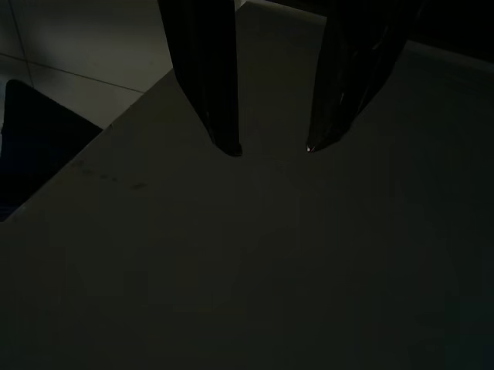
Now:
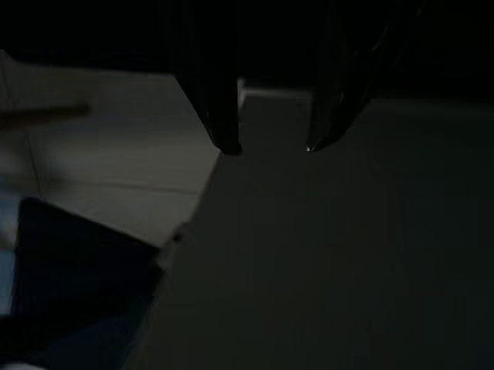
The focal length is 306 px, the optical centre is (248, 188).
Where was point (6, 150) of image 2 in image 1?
out of view
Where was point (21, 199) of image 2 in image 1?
[8, 80]
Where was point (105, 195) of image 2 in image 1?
[94, 90]
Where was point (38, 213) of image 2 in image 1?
[26, 98]
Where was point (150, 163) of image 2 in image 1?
[141, 63]
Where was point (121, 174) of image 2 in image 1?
[111, 70]
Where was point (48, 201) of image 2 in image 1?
[35, 87]
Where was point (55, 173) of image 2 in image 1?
[43, 57]
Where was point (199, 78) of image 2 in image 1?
on the gripper
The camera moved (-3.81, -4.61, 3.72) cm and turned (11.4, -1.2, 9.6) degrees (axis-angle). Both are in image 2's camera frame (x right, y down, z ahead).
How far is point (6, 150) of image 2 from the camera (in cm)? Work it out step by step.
Same point in image 1: out of view, so can't triangulate
Estimated depth ~ 79.4 cm
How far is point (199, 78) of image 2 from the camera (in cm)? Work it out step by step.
Same point in image 1: it moves with the camera, so can't triangulate
Estimated depth ~ 7.0 cm
